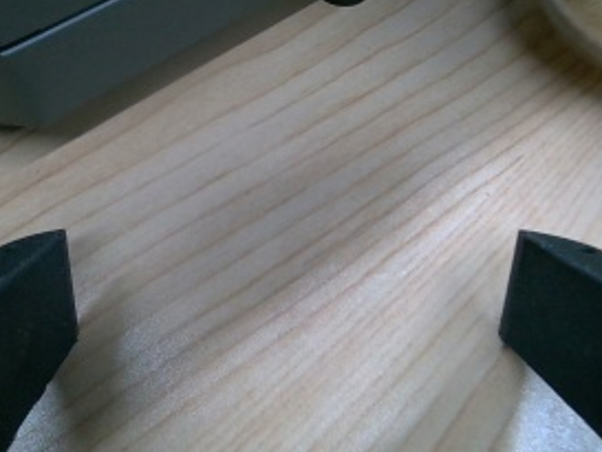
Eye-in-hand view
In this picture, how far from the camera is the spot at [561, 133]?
It's 0.170 metres away.
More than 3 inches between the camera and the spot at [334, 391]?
Yes.
